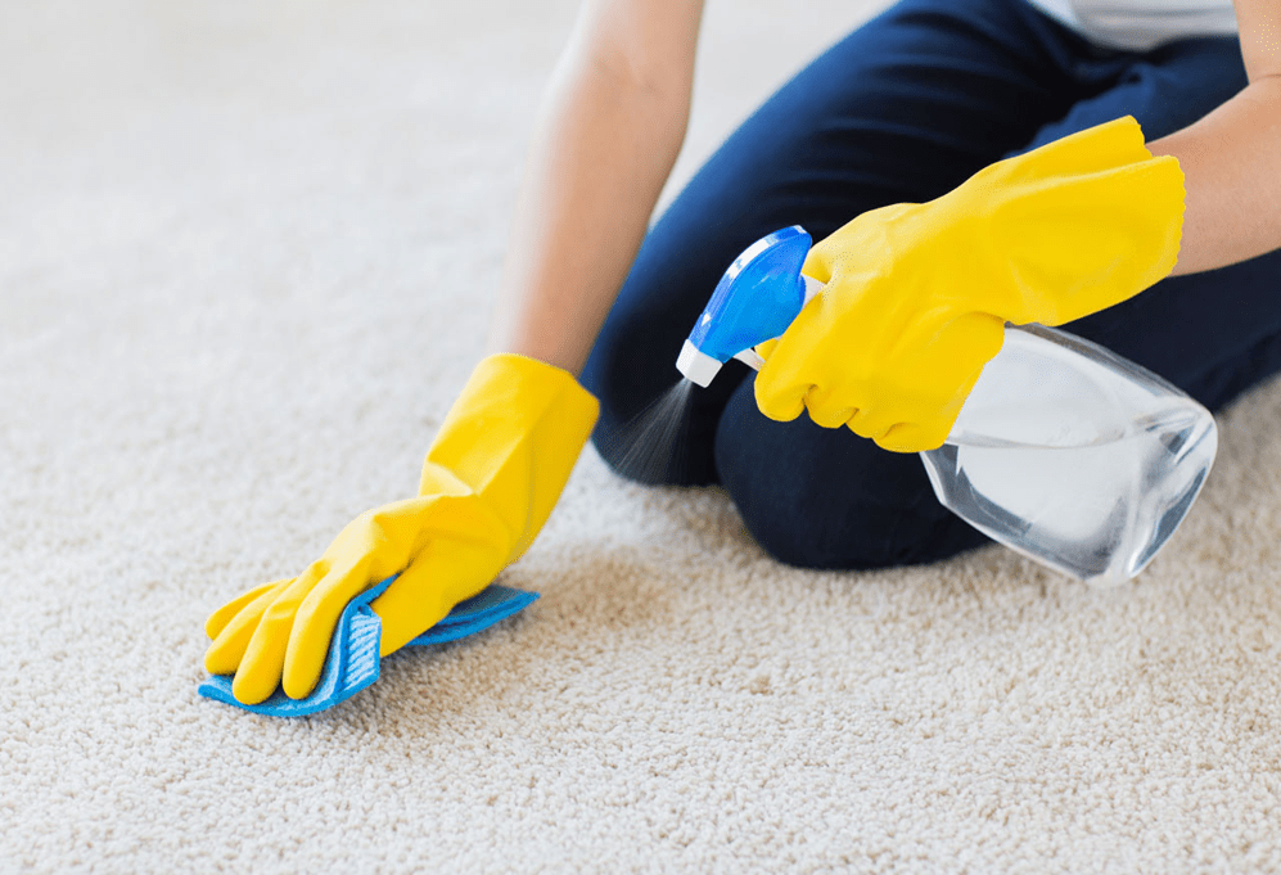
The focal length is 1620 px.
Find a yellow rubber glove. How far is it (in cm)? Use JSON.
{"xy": [971, 283], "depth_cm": 73.2}
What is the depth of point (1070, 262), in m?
0.735
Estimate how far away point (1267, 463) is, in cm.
102.1
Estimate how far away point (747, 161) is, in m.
1.024
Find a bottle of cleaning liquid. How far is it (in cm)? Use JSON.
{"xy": [1016, 427], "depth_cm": 87.3}
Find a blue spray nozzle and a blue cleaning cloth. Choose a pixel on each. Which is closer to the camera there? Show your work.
Blue spray nozzle: at (748, 303), depth ≈ 72.2 cm
Blue cleaning cloth: at (364, 649), depth ≈ 79.9 cm
Depths: 72.2 < 79.9
Closer to the camera: blue spray nozzle
